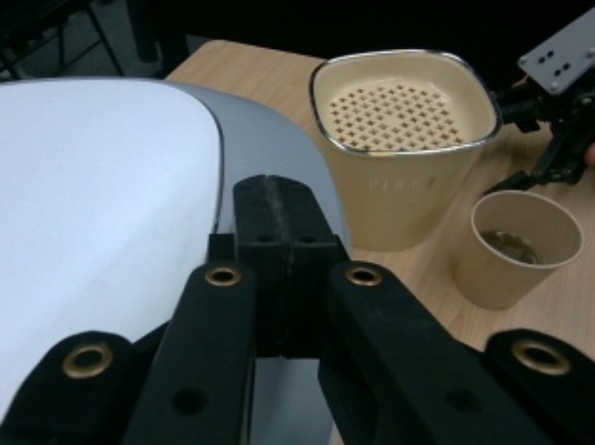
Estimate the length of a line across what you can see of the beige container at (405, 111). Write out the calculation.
Physical span: about 17.0 cm
Opposite edges: (393, 51), (432, 230)
Span in pixels = sqrt((432 - 393)^2 + (230 - 51)^2) = 183 px
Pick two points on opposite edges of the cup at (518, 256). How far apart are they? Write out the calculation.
Physical span: about 9.7 cm
Opposite edges: (502, 309), (537, 194)
Span in pixels = sqrt((537 - 502)^2 + (309 - 194)^2) = 120 px
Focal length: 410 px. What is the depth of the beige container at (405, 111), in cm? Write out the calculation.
Distance = focal length * physical span / span in pixels = 410 * 17.0 / 183 = 38.1 cm
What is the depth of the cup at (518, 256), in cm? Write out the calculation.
Distance = focal length * physical span / span in pixels = 410 * 9.7 / 120 = 33.1 cm
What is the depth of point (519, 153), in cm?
46.4
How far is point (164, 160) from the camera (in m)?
0.138
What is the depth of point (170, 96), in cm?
16.2
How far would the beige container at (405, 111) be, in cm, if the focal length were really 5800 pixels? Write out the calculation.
Distance = focal length * physical span / span in pixels = 5800 * 17.0 / 183 = 538.8 cm
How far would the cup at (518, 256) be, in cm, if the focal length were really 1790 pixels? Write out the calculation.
Distance = focal length * physical span / span in pixels = 1790 * 9.7 / 120 = 144.7 cm
